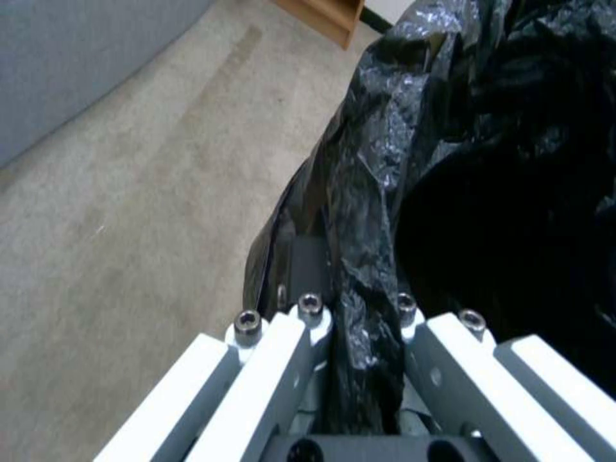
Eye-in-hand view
Tell me which of point (51, 208) and point (222, 72) is more distant from the lens.

Point (222, 72)

Can you see whether point (302, 47) or point (289, 105) is farther from the camera?

Point (302, 47)

What's the distance from my viewpoint to point (88, 311)? Round it.

16 inches

what's the real distance point (289, 105) to point (315, 23)
Round it.

17 inches

how far is it point (302, 47) to point (391, 56)
Round it.

40 inches

Quick one: point (391, 56) nearer the lens than point (315, 23)? Yes or no?

Yes

How far does point (51, 208) sit from point (222, 72)? Round it.

18 inches

